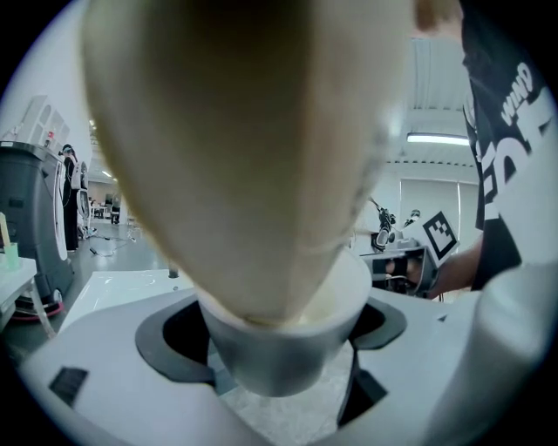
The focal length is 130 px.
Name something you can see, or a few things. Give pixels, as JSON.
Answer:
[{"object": "cup wall", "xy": [289, 348]}]

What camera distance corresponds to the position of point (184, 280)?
17.77 inches

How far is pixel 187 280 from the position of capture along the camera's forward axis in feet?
1.495
